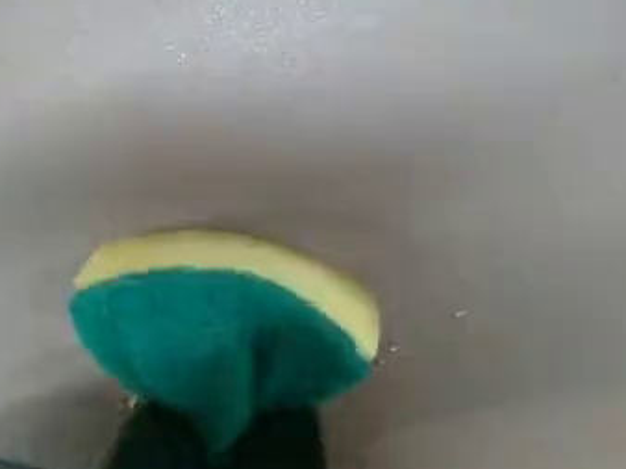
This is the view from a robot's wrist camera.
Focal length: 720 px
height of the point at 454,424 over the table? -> 0.000 meters
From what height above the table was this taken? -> 0.173 meters
